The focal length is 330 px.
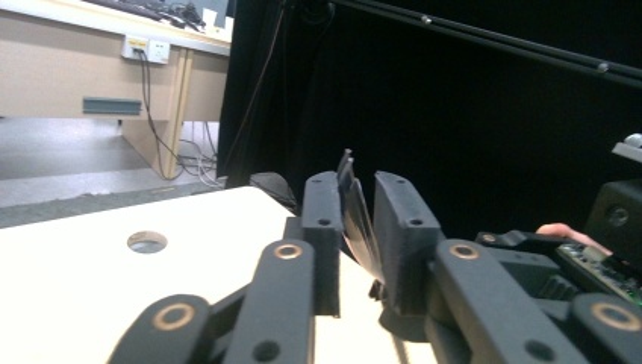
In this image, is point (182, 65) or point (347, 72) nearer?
point (347, 72)

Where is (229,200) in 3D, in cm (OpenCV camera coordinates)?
(-16.1, 3.3, 57.7)

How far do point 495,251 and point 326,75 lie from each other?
133.7 centimetres

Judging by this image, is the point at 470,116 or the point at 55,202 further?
the point at 55,202

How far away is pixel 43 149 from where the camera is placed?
1.55 m

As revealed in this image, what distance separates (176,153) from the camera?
1.62 metres

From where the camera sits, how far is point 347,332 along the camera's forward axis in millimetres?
402

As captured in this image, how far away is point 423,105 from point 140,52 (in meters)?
1.10

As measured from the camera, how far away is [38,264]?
0.35 m

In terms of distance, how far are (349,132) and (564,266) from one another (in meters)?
1.22

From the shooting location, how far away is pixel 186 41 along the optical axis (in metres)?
1.39

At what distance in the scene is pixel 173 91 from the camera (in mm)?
1471

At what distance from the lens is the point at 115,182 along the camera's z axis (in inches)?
59.39

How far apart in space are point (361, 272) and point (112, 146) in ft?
5.84

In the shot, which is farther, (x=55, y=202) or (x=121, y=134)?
(x=121, y=134)

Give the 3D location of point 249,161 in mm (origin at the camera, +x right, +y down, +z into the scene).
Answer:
(-337, -97, 1533)

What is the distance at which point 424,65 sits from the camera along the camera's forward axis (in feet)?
3.57
